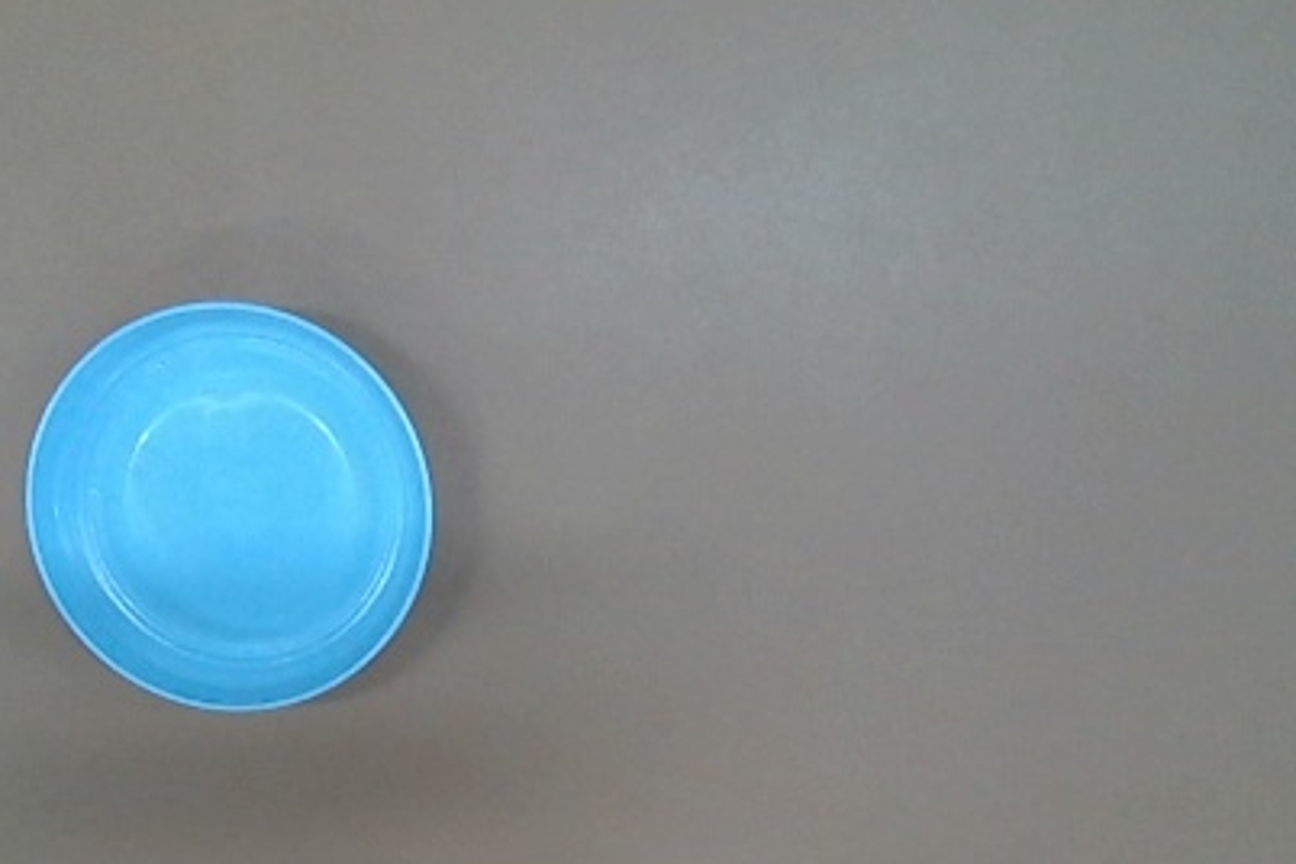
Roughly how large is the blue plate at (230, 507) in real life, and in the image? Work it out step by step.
True size ~ 19.8 cm
Opposite edges: (230, 304), (230, 710)
Size in the image = 710 - 304 = 406 px
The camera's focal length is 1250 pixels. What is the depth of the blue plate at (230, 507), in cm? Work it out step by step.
Depth = focal length * true size / size in the image = 1250 * 19.8 / 406 = 61.0 cm
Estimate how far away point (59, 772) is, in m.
0.659
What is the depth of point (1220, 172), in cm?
57.4
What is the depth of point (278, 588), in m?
0.627
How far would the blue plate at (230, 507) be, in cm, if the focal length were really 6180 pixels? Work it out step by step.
Depth = focal length * true size / size in the image = 6180 * 19.8 / 406 = 301.4 cm
